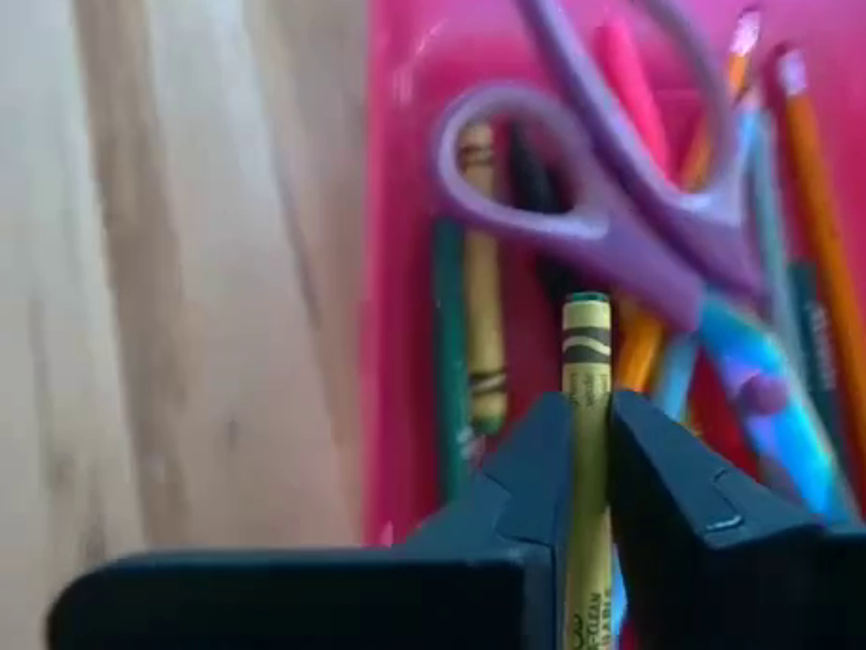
Input: Measure how far the yellow-green crayon at (x=587, y=422) is from the gripper's fingertips. Use centimetres.
Output: Roughly 1.4 centimetres.
